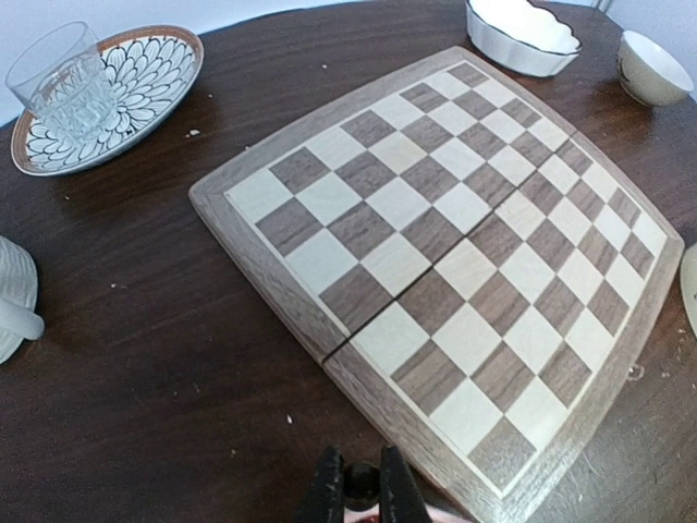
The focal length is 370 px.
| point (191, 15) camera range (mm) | 335 |
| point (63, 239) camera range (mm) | 227 |
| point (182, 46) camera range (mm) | 284 |
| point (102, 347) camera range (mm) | 199 |
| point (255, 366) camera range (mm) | 204 |
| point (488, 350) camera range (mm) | 191 |
